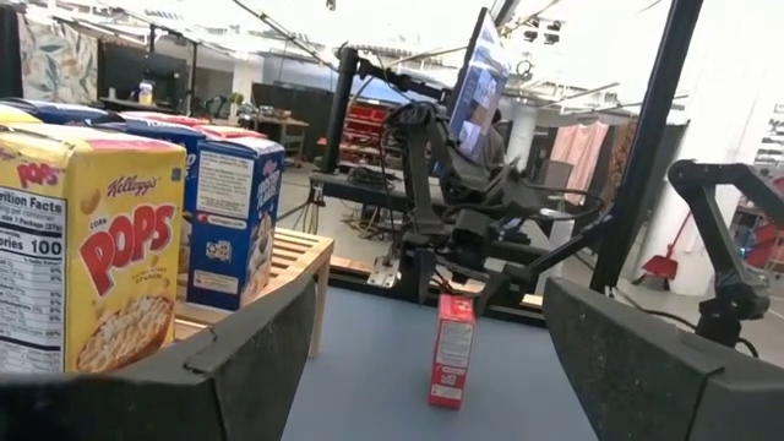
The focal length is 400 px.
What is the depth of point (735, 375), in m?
0.057
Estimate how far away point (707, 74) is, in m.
3.631
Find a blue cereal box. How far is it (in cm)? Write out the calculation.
Pixel: (240, 163)
Edge pixels: (219, 308), (241, 138)
Size in the image = sqrt((241 - 219)**2 + (308 - 138)**2) = 171 px
Actual size ~ 12.4 cm
Depth = focal length * actual size / size in the image = 400 * 12.4 / 171 = 29.0 cm
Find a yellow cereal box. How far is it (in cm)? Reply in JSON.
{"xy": [91, 181], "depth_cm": 16.2}
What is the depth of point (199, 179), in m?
0.269
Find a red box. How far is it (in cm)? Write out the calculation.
Pixel: (456, 306)
Edge pixels: (446, 407), (458, 298)
Size in the image = sqrt((458 - 446)**2 + (407 - 298)**2) = 110 px
Actual size ~ 13.3 cm
Depth = focal length * actual size / size in the image = 400 * 13.3 / 110 = 48.4 cm
